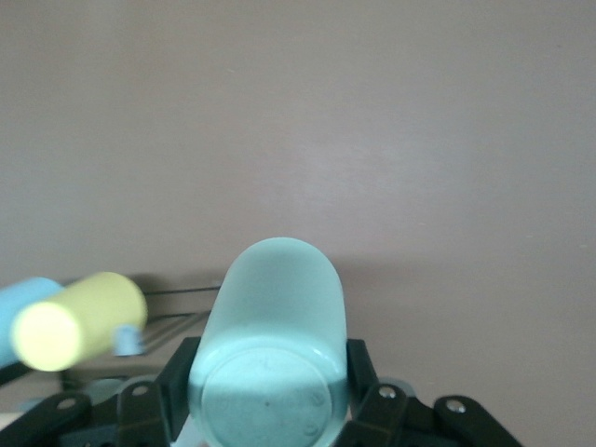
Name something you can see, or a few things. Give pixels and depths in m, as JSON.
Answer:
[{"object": "cup", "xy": [270, 335], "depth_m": 0.114}]

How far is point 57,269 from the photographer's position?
0.457m

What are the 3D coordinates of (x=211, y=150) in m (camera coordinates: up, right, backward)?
(0.089, -0.106, -0.432)

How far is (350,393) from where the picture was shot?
13.0 centimetres

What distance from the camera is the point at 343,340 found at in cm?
13.4

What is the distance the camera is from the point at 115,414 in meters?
0.105

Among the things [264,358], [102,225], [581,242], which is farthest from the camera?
[102,225]

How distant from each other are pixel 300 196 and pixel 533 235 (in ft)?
0.863

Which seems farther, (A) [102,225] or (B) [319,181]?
(A) [102,225]

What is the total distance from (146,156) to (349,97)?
0.255 m

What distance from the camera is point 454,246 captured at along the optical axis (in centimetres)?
40.5

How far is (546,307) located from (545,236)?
80 mm

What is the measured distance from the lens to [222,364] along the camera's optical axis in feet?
0.377

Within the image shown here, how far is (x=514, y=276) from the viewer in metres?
0.399

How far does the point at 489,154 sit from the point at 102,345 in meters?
0.431

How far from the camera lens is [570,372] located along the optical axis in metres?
0.395

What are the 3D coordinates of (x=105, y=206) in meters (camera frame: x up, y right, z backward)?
(0.023, -0.243, -0.448)

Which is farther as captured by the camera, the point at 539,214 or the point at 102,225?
the point at 102,225
